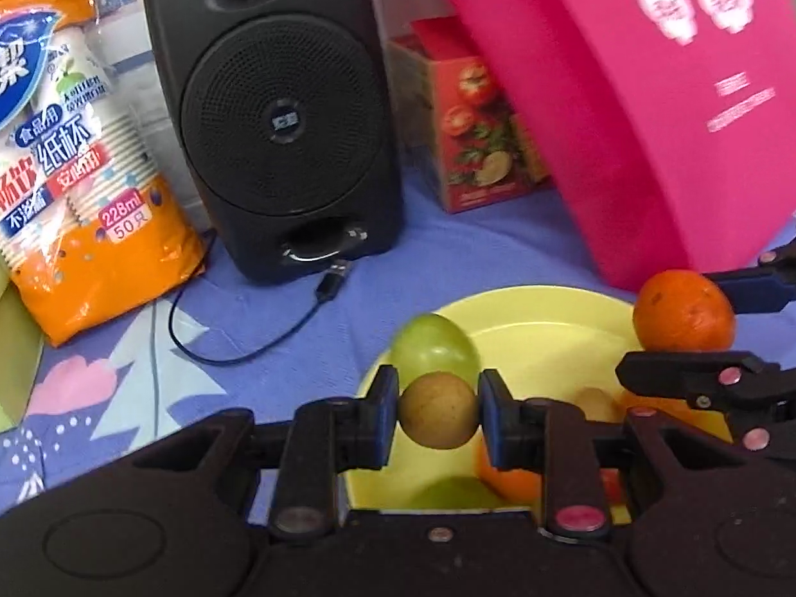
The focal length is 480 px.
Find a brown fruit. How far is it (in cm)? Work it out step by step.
Position in the image: (439, 412)
Endpoints: (438, 371), (438, 450)
Size in the image = 450 - 371 = 79 px
Physical size ~ 2.3 cm
Distance from the camera = focal length * physical size / size in the image = 480 * 2.3 / 79 = 14.0 cm
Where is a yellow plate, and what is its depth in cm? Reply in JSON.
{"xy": [536, 315], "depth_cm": 26.2}
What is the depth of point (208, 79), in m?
0.217
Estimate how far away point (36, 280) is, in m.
0.238
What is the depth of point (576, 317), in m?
0.258
